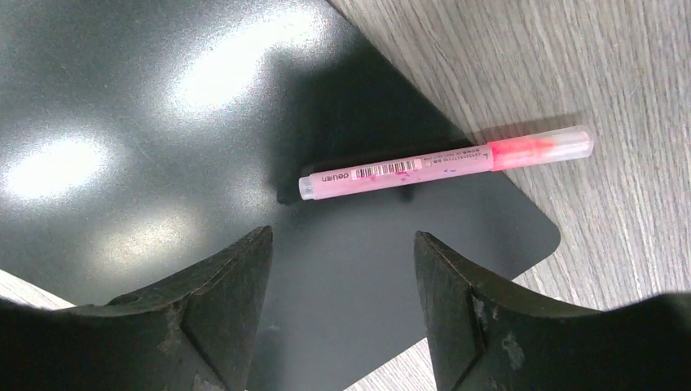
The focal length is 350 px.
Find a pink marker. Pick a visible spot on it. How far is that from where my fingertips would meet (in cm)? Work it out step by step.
Where the fingertips would meet: at (340, 236), depth ≈ 14.9 cm
Pink marker: at (565, 144), depth ≈ 14.2 cm
Ahead = object depth - fingertip depth = 14.2 - 14.9 = -0.7 cm
Right of the fingertips ≈ 9.1 cm
Down from the fingertips ≈ -3.8 cm
Total distance = √(ahead² + right² + down²) = √((-0.7)² + 9.1² + (-3.8)²) = 9.9 cm
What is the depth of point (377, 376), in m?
0.24
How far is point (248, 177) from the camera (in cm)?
16.6
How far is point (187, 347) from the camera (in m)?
0.07
